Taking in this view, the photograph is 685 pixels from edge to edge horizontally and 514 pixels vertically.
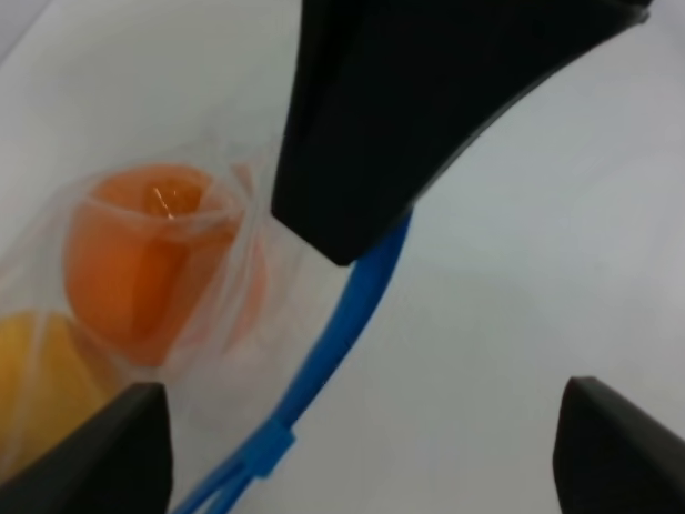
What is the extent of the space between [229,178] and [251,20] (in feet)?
0.307

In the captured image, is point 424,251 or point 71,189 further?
point 71,189

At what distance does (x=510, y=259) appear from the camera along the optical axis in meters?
0.244

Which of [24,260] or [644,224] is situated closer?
[644,224]

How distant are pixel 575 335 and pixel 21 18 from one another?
35.0cm

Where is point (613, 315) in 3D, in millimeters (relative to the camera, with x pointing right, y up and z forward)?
(90, -20, 225)

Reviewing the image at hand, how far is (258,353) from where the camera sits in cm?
25.7

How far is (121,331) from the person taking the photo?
0.845 ft

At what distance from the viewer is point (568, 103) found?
0.870ft

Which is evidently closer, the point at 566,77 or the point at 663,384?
the point at 663,384

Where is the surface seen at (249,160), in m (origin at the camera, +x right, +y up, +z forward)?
(-0.041, 0.043, 0.300)

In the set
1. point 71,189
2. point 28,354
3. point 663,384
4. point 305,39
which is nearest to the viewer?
point 305,39

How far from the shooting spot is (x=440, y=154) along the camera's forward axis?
11.5 centimetres

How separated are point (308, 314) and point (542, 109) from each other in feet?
0.403

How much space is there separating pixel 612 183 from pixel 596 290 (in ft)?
0.139

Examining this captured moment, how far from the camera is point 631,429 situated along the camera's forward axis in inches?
3.91

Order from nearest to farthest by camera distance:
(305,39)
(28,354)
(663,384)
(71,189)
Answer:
(305,39)
(663,384)
(28,354)
(71,189)

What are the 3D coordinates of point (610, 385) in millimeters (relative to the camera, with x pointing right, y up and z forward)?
(86, -41, 216)

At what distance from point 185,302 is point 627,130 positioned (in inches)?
7.12

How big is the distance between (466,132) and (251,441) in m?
0.168

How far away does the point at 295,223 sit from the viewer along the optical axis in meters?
0.145

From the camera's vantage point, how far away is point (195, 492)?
0.791 feet

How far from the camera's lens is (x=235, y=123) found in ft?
1.026
